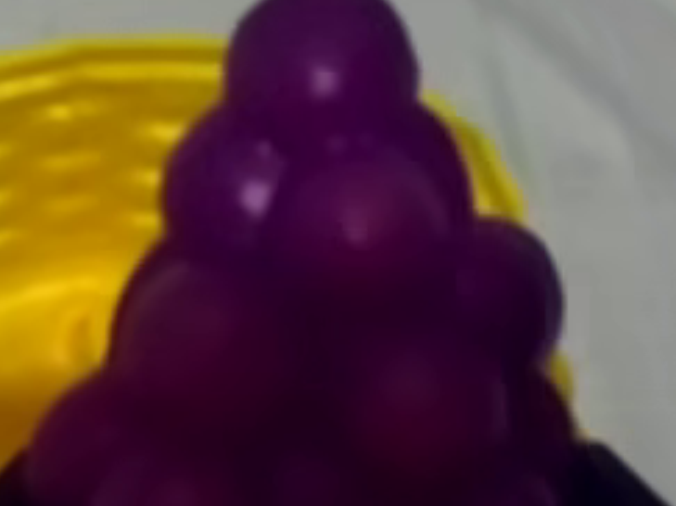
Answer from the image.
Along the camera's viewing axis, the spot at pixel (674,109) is 37.6 cm out.
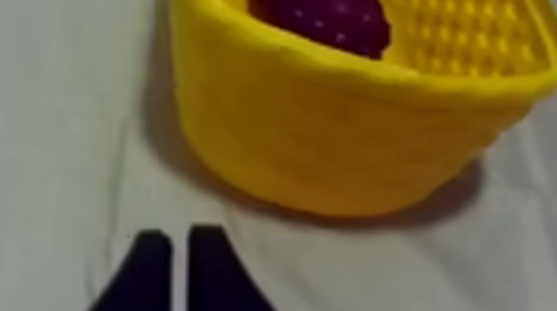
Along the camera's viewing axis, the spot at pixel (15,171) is 30.8 cm out.
